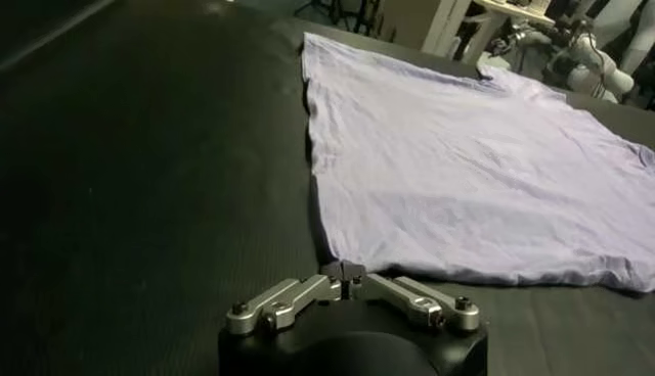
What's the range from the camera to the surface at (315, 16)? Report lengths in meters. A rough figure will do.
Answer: Its depth is about 3.13 m.
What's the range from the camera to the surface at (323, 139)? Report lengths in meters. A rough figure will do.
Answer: Its depth is about 0.34 m.
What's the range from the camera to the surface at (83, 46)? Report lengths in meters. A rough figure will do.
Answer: Its depth is about 0.35 m.
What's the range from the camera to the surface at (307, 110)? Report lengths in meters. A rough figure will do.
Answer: Its depth is about 0.37 m.
